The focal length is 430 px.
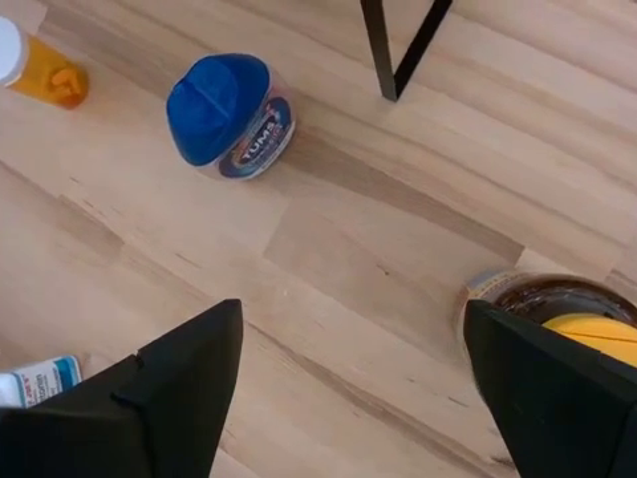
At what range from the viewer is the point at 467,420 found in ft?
0.913

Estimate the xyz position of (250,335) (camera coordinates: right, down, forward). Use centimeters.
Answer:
(-5.0, 7.0, 31.3)

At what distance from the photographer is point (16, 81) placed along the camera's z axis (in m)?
0.295

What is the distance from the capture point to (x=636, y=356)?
0.142 metres

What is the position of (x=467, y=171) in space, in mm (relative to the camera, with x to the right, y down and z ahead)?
(99, -44, 284)

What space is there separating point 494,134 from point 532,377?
236 mm

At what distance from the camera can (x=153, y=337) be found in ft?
1.082

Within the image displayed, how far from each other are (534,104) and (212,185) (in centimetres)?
22.8

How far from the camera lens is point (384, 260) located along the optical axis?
0.294 m

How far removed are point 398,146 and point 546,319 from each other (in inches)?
6.46

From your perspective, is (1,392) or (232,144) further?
(1,392)

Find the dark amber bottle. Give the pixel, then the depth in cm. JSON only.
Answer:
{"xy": [576, 325], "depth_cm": 14.8}

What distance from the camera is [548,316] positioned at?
0.541ft

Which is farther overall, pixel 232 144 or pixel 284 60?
pixel 284 60

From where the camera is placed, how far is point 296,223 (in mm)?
308

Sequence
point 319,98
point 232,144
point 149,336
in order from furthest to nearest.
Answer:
point 149,336 > point 319,98 > point 232,144

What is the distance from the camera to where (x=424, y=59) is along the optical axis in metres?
0.293

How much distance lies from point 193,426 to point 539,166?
0.270 m
